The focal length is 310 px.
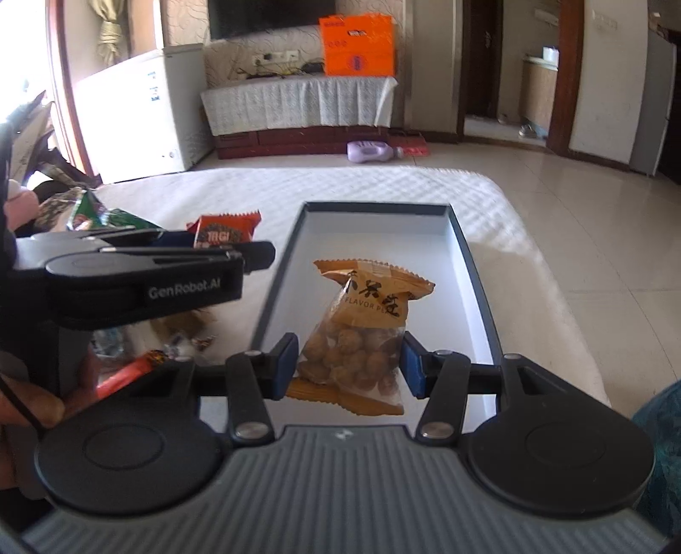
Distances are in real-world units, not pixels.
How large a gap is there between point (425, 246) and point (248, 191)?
294mm

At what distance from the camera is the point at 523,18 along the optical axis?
6.719 ft

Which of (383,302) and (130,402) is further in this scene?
(383,302)

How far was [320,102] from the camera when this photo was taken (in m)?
1.61

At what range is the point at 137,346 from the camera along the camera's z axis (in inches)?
9.35

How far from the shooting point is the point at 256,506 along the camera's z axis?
1.43 inches

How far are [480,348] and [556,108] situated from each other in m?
2.61

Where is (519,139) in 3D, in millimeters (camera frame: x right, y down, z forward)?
(1458, -1026, 2231)

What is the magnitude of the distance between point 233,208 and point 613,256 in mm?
1455

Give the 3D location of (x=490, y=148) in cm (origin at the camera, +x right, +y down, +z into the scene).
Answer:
(107.4, -83.8, 207.3)

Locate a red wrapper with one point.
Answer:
(132,371)

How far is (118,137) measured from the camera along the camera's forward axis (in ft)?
5.17

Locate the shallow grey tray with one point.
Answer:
(473, 273)

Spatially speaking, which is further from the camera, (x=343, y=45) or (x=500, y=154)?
(x=500, y=154)

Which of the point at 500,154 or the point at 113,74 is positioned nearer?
the point at 113,74

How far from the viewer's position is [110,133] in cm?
155.6

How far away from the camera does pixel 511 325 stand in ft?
0.79

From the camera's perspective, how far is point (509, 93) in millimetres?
2632

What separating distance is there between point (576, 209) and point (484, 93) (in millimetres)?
1996
